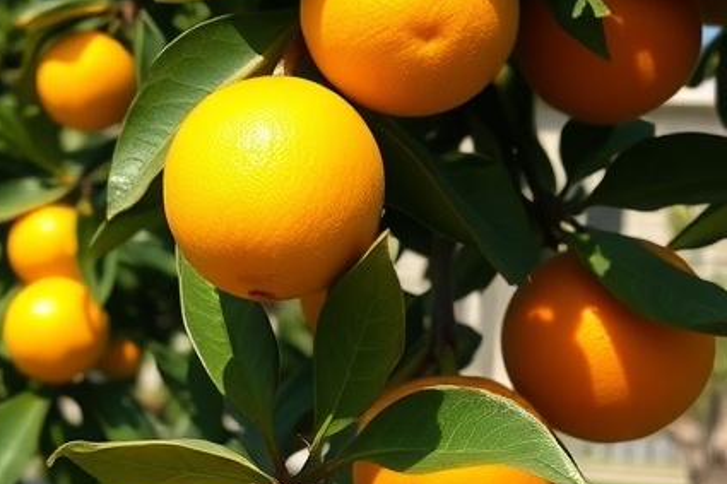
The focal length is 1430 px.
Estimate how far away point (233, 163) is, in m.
0.428
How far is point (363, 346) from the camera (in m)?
0.460
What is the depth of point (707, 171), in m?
0.538
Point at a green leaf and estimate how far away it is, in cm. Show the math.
Position in the image: (166, 466)
Edges: (50, 455), (271, 476)
Size in the image = √((271 − 50)² + (476 − 455)²) = 222 px
Physical size ≈ 6.9 cm
Distance from the camera = focal length × physical size ÷ size in the image = 1430 × 6.9 ÷ 222 = 44.4 cm
